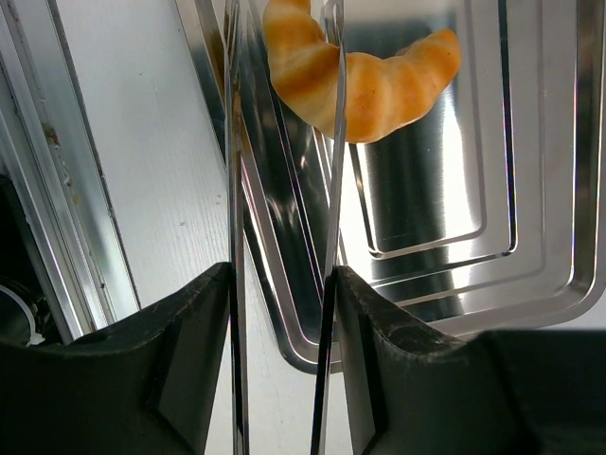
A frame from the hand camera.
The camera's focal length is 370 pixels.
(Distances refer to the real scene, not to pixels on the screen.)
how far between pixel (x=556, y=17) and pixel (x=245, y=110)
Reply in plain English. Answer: Roughly 20.4 cm.
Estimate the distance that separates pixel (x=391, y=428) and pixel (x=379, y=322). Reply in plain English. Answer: 2.4 cm
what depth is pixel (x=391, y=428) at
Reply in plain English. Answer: I'd say 6.8 cm.
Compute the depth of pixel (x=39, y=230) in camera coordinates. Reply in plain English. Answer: Maybe 27.3 cm.
